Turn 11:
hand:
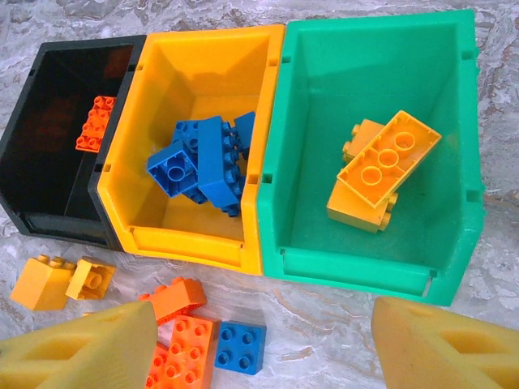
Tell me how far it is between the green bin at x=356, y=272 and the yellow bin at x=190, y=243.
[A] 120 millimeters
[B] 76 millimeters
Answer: A
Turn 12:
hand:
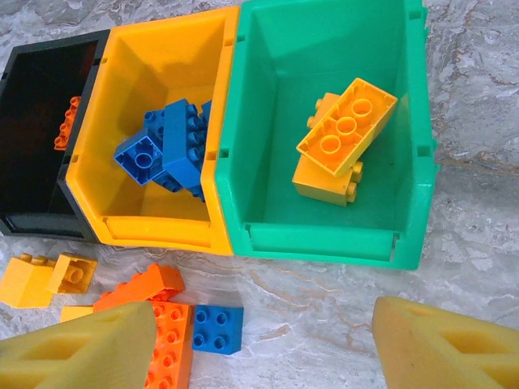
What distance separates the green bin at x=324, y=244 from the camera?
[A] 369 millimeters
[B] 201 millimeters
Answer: B
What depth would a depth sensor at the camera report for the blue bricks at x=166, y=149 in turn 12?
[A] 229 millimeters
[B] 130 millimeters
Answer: A
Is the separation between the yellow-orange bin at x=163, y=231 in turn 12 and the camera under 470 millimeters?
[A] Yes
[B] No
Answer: A
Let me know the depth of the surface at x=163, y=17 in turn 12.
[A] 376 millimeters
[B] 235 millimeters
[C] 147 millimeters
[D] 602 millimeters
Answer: A
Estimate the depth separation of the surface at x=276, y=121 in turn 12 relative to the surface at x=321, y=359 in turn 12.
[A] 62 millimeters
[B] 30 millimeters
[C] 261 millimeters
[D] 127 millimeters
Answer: A
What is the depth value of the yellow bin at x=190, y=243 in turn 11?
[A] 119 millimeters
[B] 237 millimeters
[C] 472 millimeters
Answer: B
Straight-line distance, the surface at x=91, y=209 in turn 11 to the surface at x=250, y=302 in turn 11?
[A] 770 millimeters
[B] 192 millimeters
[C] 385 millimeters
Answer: B
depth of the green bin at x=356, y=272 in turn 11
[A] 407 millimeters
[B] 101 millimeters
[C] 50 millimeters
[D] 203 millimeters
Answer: D
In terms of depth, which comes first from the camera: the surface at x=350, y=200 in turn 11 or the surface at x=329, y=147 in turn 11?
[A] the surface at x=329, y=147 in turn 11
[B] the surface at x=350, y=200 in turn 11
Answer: B
